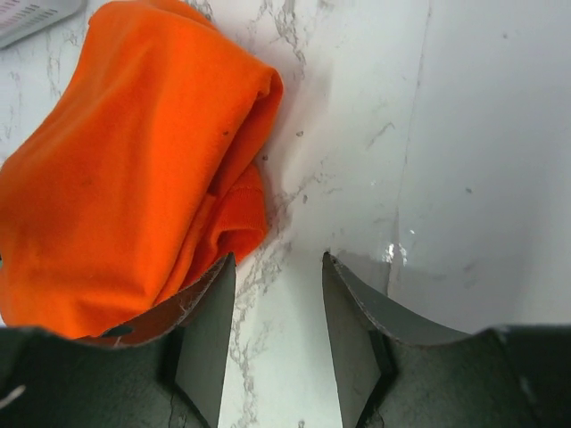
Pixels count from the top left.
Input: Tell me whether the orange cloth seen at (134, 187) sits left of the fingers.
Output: Yes.
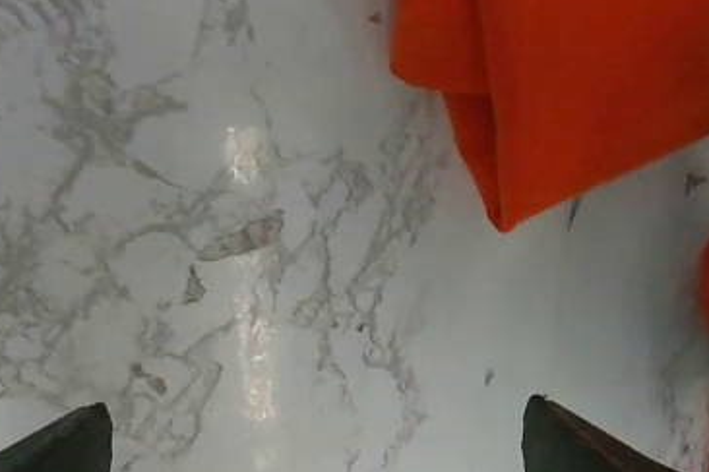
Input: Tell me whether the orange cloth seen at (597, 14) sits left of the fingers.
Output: No.
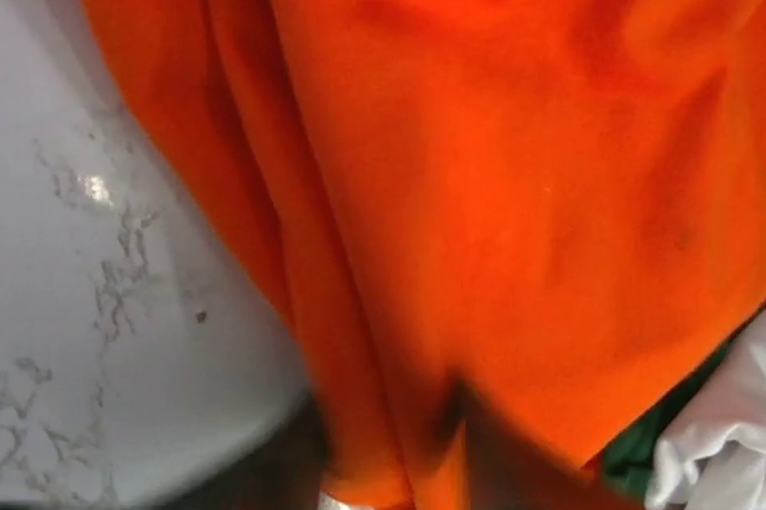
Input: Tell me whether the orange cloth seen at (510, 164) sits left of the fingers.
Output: No.
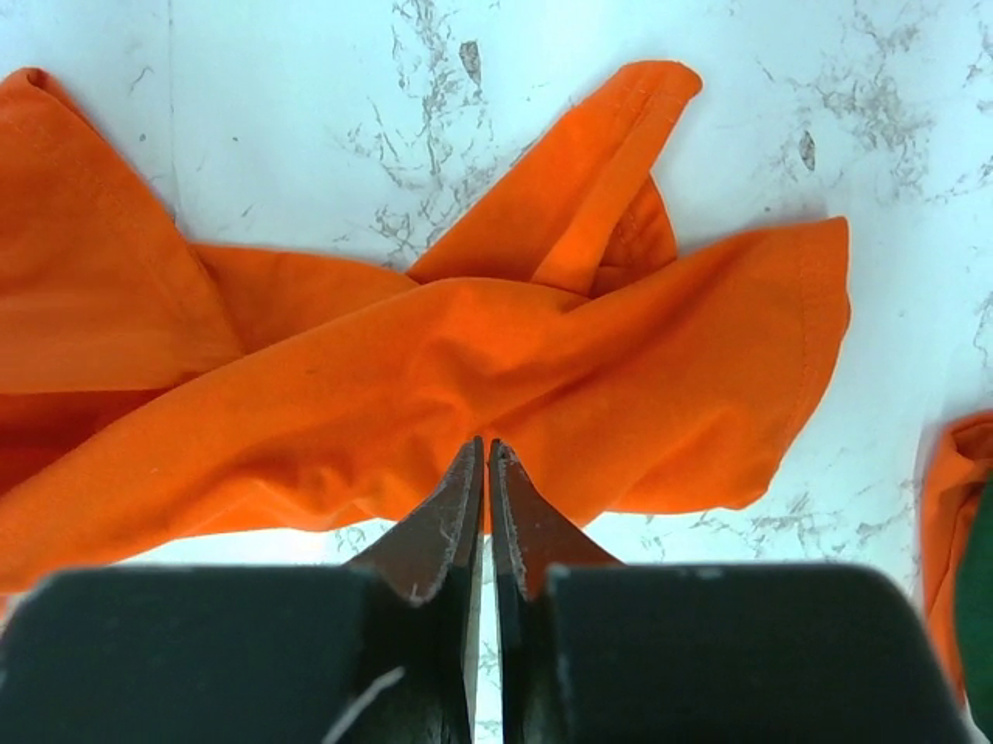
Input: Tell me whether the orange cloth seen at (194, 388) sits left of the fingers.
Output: Yes.
